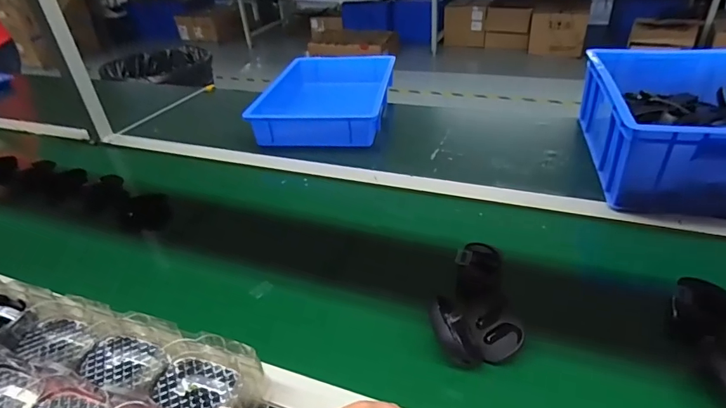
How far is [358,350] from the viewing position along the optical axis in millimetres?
583

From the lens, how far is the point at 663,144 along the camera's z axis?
0.619 meters

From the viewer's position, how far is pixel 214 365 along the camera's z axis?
461 millimetres

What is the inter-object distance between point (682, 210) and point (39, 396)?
2.789ft

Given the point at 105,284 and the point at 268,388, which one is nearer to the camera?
the point at 268,388

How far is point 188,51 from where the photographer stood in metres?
2.158

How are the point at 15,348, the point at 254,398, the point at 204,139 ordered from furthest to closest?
the point at 204,139, the point at 15,348, the point at 254,398

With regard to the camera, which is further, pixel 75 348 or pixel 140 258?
pixel 140 258

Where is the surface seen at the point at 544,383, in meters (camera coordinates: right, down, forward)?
(0.227, 0.225, 0.554)

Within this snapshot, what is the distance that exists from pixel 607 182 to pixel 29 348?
2.710 ft

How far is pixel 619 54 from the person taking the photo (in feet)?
2.890

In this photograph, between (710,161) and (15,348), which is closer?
(15,348)

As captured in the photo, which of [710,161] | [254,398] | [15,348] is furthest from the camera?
[710,161]

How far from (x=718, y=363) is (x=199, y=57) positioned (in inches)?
86.14

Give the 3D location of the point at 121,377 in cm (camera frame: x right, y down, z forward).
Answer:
(-24.6, 17.7, 45.0)

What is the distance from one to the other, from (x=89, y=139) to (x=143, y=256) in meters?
0.351

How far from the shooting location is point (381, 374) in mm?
578

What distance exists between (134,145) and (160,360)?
0.668 meters

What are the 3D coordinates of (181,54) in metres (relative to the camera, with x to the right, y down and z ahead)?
(-0.893, -0.737, 2.176)

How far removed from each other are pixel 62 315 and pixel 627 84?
104.3cm

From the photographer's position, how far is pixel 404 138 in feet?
4.439

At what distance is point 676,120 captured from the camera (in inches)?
31.13

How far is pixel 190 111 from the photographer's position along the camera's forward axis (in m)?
1.148
